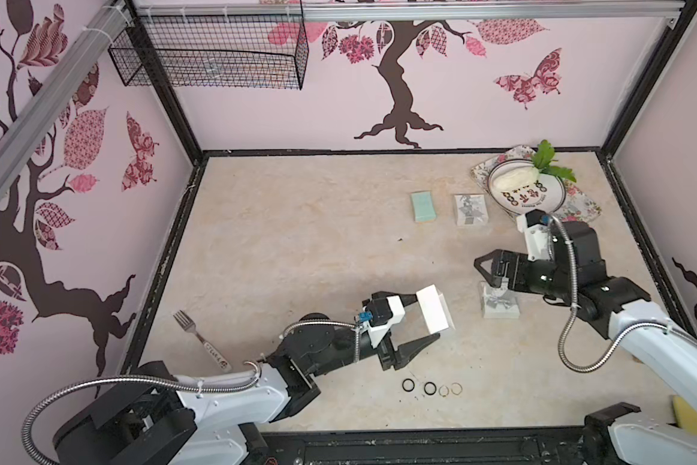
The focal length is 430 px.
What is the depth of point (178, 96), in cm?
111.2
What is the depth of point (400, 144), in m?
1.245
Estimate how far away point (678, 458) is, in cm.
53.1
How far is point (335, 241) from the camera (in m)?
1.050
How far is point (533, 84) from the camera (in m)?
1.141
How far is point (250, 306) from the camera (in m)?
0.940
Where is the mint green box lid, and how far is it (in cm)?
(423, 209), 107.4 cm
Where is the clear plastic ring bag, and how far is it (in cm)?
(471, 210), 105.6 cm
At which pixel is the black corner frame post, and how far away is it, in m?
(679, 31), 0.964 m
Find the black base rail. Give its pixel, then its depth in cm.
(518, 459), 76.3 cm
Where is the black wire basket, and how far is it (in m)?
(229, 41), 0.969 m
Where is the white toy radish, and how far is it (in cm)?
(543, 160), 116.1 cm
